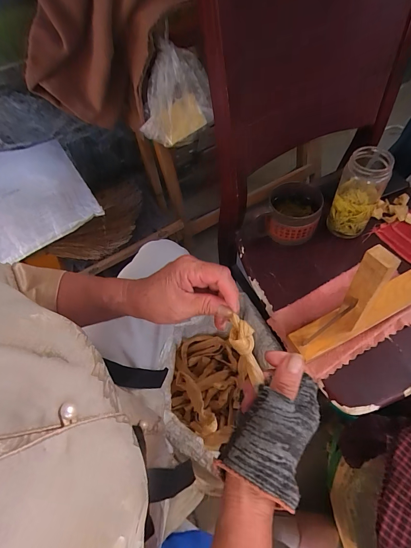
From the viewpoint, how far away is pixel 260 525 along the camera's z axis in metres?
0.222

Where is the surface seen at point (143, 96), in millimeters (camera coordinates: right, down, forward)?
(-130, -373, 634)

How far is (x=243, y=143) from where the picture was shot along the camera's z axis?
0.939 m

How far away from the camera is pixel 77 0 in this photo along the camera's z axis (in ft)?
1.701

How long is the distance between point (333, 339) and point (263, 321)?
0.658 feet

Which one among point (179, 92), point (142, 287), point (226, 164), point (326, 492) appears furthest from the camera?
point (226, 164)

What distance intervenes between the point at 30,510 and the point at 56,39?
669mm

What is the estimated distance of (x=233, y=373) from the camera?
26.90 inches

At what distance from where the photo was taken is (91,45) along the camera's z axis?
1.816 ft

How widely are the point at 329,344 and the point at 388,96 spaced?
0.479 m

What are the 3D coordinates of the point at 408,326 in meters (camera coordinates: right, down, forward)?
(0.314, 0.081, 0.470)

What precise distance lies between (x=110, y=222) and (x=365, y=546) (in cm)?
85.1

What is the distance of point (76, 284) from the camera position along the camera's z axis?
36.3 centimetres

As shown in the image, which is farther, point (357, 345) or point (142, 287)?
point (357, 345)

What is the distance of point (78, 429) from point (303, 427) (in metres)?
0.169

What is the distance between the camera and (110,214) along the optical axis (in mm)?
810

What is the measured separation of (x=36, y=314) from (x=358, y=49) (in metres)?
0.590

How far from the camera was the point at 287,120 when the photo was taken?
29.86 inches

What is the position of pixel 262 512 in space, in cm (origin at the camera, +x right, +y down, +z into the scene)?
(4.2, 17.8, 22.5)

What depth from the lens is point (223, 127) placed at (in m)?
0.888

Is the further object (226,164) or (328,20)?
(226,164)

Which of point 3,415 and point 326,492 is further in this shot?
point 326,492

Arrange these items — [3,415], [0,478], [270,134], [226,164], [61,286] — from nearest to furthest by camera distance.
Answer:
[0,478] < [3,415] < [61,286] < [270,134] < [226,164]
